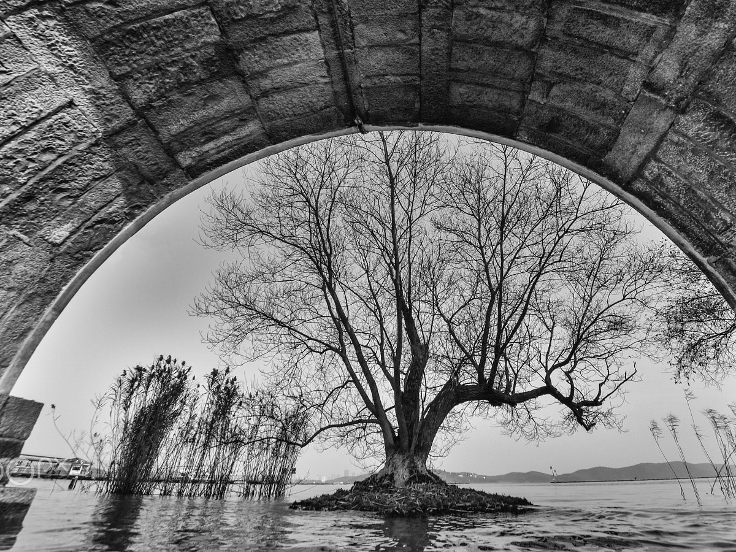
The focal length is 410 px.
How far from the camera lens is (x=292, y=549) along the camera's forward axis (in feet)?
8.13

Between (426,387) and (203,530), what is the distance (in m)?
5.69

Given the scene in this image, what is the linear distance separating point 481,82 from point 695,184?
58.9 inches

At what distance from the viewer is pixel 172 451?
32.6ft

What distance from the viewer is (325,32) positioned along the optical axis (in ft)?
7.86

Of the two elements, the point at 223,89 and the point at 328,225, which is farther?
the point at 328,225

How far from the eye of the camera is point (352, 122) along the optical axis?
115 inches

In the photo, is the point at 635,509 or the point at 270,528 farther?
the point at 635,509

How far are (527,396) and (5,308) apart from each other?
26.6 feet

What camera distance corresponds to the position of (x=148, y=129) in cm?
254

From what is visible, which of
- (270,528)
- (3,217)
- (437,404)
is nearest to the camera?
(3,217)

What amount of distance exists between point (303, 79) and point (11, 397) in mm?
2609

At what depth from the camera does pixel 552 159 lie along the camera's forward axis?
291 cm

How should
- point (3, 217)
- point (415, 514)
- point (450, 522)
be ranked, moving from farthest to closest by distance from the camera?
point (415, 514) → point (450, 522) → point (3, 217)

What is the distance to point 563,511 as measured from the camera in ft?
19.2

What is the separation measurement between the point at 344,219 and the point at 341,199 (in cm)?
48

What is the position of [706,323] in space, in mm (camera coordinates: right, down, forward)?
(6972, 978, 7736)

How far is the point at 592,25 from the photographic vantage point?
6.95 feet

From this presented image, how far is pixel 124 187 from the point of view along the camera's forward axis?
104 inches

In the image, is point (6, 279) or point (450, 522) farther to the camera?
point (450, 522)

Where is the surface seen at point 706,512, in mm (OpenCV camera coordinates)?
(4272, 2973, 4731)

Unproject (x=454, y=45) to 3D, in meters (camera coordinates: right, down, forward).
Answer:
(0.53, -1.39, 2.43)

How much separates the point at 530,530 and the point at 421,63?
3.94 metres
